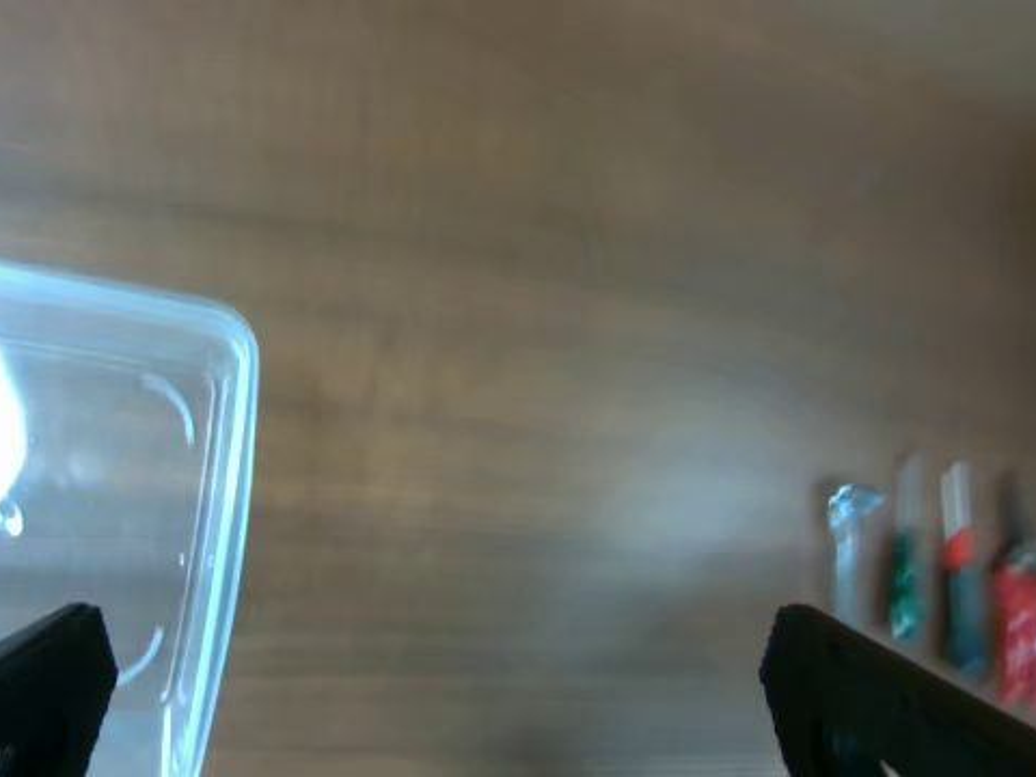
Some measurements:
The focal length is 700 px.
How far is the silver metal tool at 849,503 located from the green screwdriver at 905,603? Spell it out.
Eighty-two millimetres.
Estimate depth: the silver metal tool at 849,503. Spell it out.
Four hundred seventy-four millimetres.
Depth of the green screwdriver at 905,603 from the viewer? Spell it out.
Four hundred seventy-nine millimetres.
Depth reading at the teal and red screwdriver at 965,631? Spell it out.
Four hundred ninety-four millimetres.
